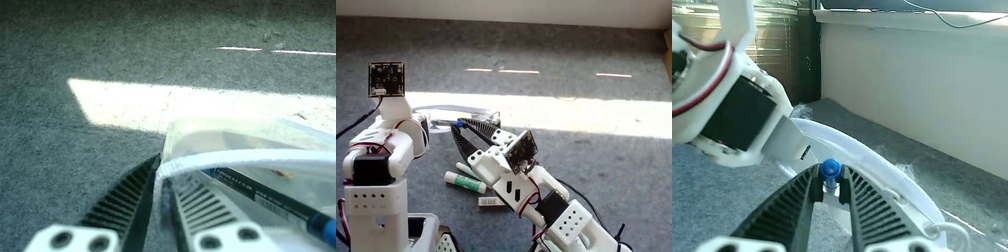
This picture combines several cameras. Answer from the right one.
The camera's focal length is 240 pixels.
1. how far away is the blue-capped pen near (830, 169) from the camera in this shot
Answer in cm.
12.4
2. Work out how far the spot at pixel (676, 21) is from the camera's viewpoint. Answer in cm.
53.0
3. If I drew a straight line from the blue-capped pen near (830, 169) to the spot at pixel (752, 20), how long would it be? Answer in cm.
8.0
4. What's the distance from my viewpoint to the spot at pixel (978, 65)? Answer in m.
0.416
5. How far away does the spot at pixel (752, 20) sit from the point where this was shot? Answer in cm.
10.7
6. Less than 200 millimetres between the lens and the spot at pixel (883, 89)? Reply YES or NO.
NO
